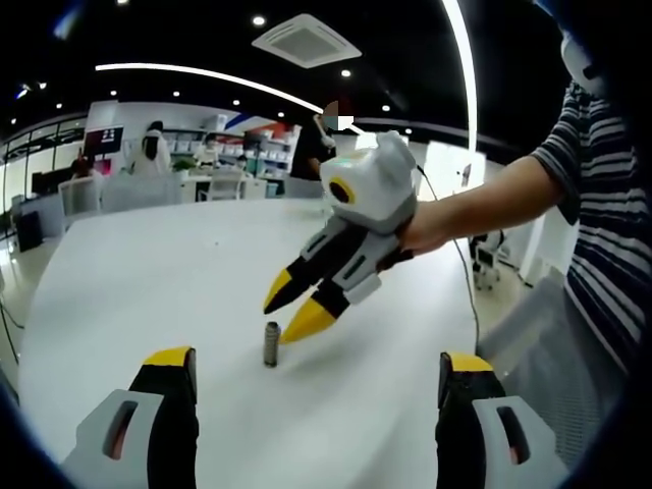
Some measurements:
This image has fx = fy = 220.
What's the straight distance from the spot at pixel (159,230) over to the spot at pixel (280,247)? Measure in inches. Number only.

15.4

nearer the camera? the spot at pixel (280,247) or the spot at pixel (391,203)

spot at pixel (391,203)

Is the spot at pixel (299,97) further back in the scene than the spot at pixel (159,230)?

yes

What is the direct line distance between the spot at pixel (468,122) and the spot at pixel (453,387)? Measure in inches. Number only.

200.6

